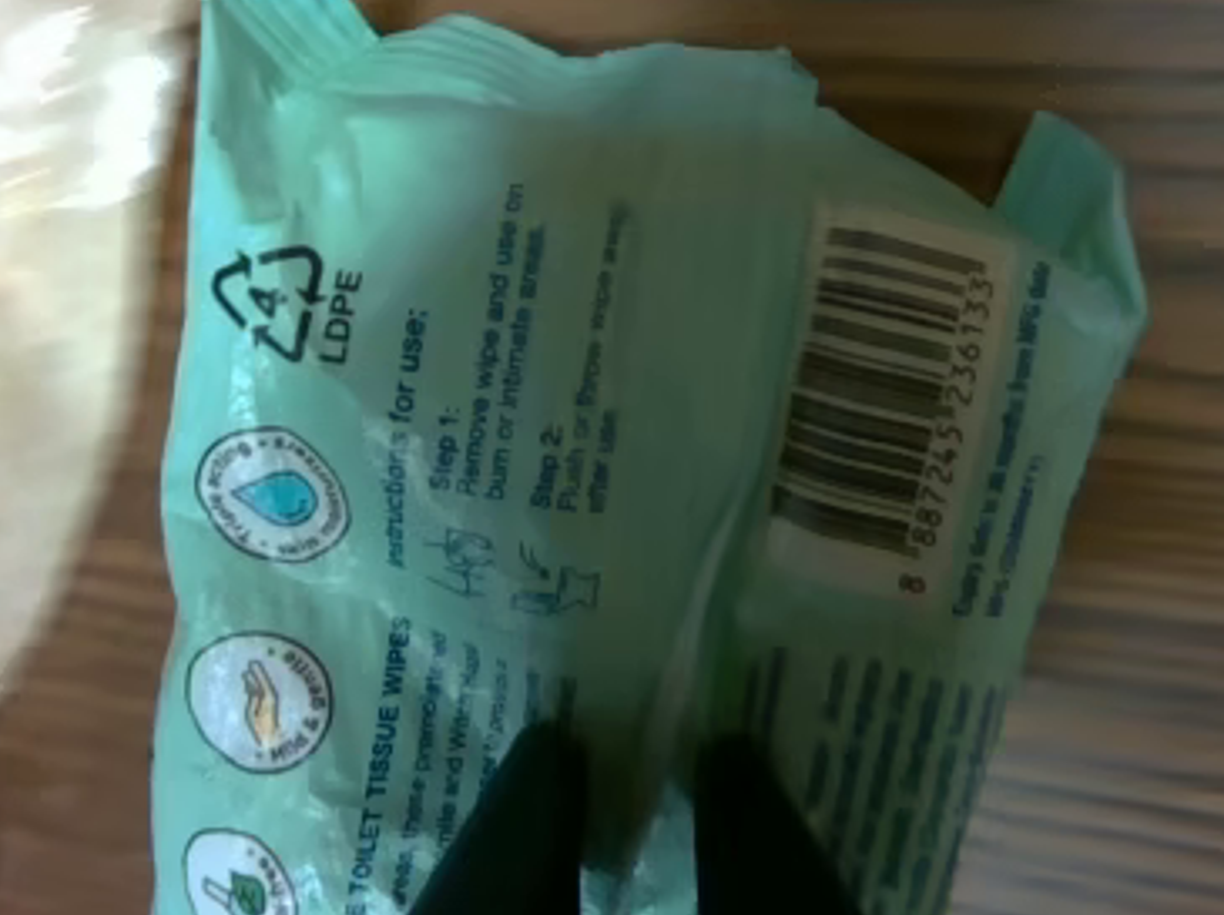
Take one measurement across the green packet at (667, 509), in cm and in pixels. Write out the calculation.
Real size ≈ 7.8 cm
Edge pixels: (164, 465), (1053, 543)
Size in the image = √((1053 - 164)² + (543 - 465)²) = 892 px
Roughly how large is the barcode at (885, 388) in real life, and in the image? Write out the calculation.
Real size ≈ 2.6 cm
Edge pixels: (857, 543), (915, 223)
Size in the image = √((915 - 857)² + (543 - 223)²) = 325 px
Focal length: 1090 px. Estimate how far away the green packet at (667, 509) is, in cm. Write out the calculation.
Depth = focal length × real size / size in the image = 1090 × 7.8 / 892 = 9.5 cm
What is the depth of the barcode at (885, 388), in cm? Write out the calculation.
Depth = focal length × real size / size in the image = 1090 × 2.6 / 325 = 8.7 cm
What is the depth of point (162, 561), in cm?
12.6
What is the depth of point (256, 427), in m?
0.093
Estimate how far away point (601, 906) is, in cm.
9.5
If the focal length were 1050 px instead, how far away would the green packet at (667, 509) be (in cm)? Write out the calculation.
Depth = focal length × real size / size in the image = 1050 × 7.8 / 892 = 9.2 cm
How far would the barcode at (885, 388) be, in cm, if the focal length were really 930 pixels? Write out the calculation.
Depth = focal length × real size / size in the image = 930 × 2.6 / 325 = 7.4 cm
